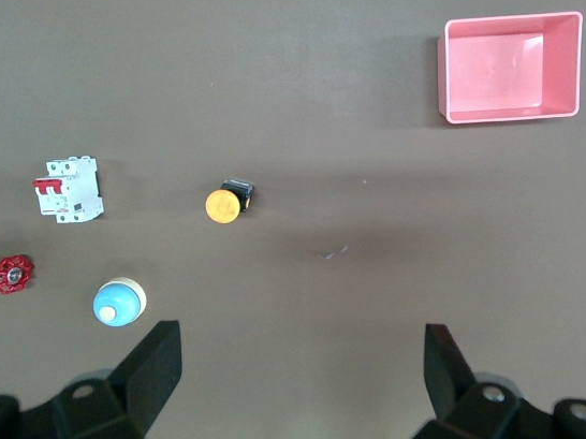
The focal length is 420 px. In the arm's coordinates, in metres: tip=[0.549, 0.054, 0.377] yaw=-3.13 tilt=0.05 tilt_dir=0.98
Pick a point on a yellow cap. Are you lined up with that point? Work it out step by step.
Yellow cap: pixel (222, 207)
Going straight down, the gripper lands at: (332, 182)
Offset right in the picture ≈ -0.122 m
Offset up in the picture ≈ -0.017 m
Picture right, in the arm's axes = (cos(yaw), sin(yaw)) = (cos(-3.13), sin(-3.13)) = (-1.000, -0.012)
Picture up, in the arm's axes = (-sin(yaw), cos(yaw)) = (0.012, -1.000)
Move = offset right · picture right + offset up · picture up = -0.122 · (-1.000, -0.012) + (-0.017) · (0.012, -1.000) = (0.122, 0.018) m
Goal = tip + move = (0.549, 0.054) + (0.122, 0.018) = (0.671, 0.072) m
Distance to move = √(0.122² + 0.018²) = 0.123 m
Lined up (within 0.02 m)? 0.123 ≥ 0.02, so no
